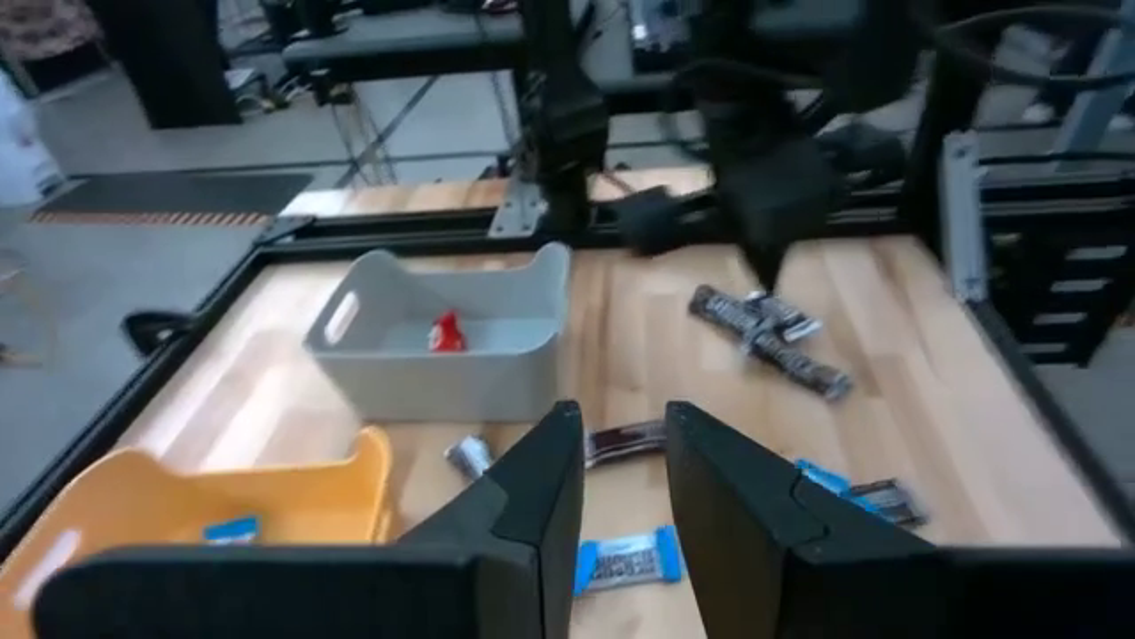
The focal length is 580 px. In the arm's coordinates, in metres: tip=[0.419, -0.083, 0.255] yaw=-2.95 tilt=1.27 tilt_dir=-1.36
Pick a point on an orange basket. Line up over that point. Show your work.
Orange basket: at (128, 504)
Going straight down, the gripper lands: below the picture
Error right in the picture ~ -0.320 m
Error up in the picture ~ 0.148 m
Picture right, in the arm's axes = (cos(yaw), sin(yaw)) = (cos(-2.95), sin(-2.95)) = (-0.982, -0.190)
Picture up, in the arm's axes = (-sin(yaw), cos(yaw)) = (0.190, -0.982)
Move = error right * picture right + error up * picture up = -0.320 * (-0.982, -0.190) + 0.148 * (0.190, -0.982) = (0.342, -0.085) m
New position = tip + move = (0.419, -0.083) + (0.342, -0.085) = (0.761, -0.168) m
Distance to move = sqrt(0.342**2 + (-0.085)**2) = 0.352 m
Lined up to begin with (within 0.02 m)? 0.352 >= 0.02, so no
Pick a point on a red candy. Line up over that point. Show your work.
Red candy: at (447, 339)
Going straight down, the gripper lands: below the picture
Error right in the picture ~ -0.139 m
Error up in the picture ~ 0.315 m
Picture right, in the arm's axes = (cos(yaw), sin(yaw)) = (cos(-2.95), sin(-2.95)) = (-0.982, -0.190)
Picture up, in the arm's axes = (-sin(yaw), cos(yaw)) = (0.190, -0.982)
Move = error right * picture right + error up * picture up = -0.139 * (-0.982, -0.190) + 0.315 * (0.190, -0.982) = (0.196, -0.283) m
New position = tip + move = (0.419, -0.083) + (0.196, -0.283) = (0.615, -0.366) m
Distance to move = sqrt(0.196**2 + (-0.283)**2) = 0.344 m
Lined up to begin with (within 0.02 m)? 0.344 >= 0.02, so no
